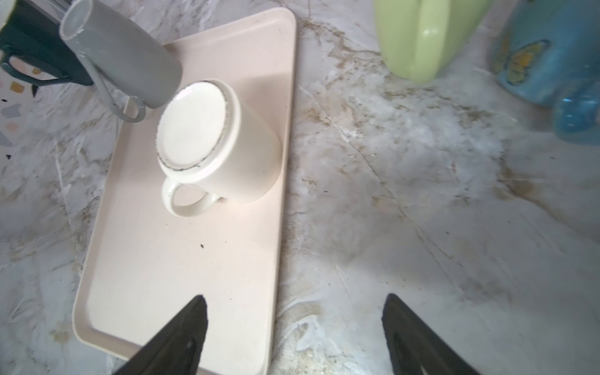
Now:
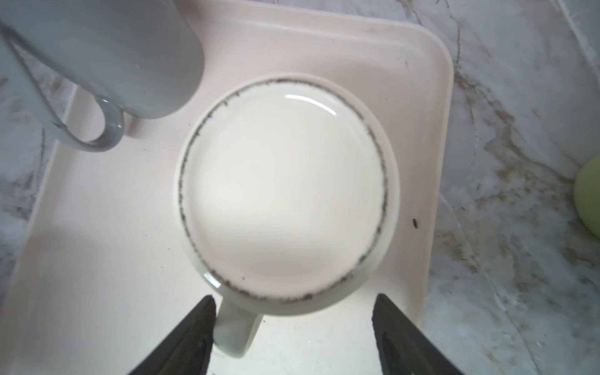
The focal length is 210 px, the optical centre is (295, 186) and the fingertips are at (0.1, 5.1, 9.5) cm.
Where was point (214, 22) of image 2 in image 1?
[187, 51]
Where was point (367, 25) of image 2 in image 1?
[253, 19]
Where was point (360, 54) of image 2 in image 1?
[254, 35]
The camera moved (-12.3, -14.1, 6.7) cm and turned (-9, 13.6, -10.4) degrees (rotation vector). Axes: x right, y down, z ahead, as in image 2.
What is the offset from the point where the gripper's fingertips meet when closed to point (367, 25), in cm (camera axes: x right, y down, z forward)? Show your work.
In image 1: (253, 19)
Lens distortion: small
With the camera's turn undone = (253, 19) rotated by (9, -13.6, 10.4) degrees = (229, -70)
Shift in x = 229 - 367 = -138 px
Pixels from centre = 229 - 295 = -66 px
Depth = (focal length * move right - pixels from centre * move ahead) / shift = (210 * (-12.3) - (-66) * 6.7) / (-138) = (-2583 - (-442.2)) / (-138) = -2140.8 / (-138) = 15.5 cm
Right of the camera ≈ 5.3 cm
Down from the camera ≈ -11.1 cm
From the fingertips = (right, down, depth) - fingertips = (5.3, -11.1, 15.5) - (0.1, 5.1, 9.5) = (5.2, -16.2, 6.0) cm
Between the fingers? no
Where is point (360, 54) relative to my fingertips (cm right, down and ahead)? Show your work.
In image 1: (254, 35)
Lens distortion: small
With the camera's turn undone = (254, 35) rotated by (9, -13.6, 10.4) degrees = (227, -47)
Shift in x = 227 - 360 = -133 px
Pixels from centre = 227 - 295 = -68 px
Depth = (focal length * move right - pixels from centre * move ahead) / shift = (210 * (-12.3) - (-68) * 6.7) / (-133) = (-2583 - (-455.6)) / (-133) = -2127.4 / (-133) = 16.0 cm
Right of the camera ≈ 4.9 cm
Down from the camera ≈ -9.4 cm
From the fingertips = (right, down, depth) - fingertips = (4.9, -9.4, 16.0) - (0.1, 5.1, 9.5) = (4.8, -14.5, 6.5) cm
Between the fingers? no
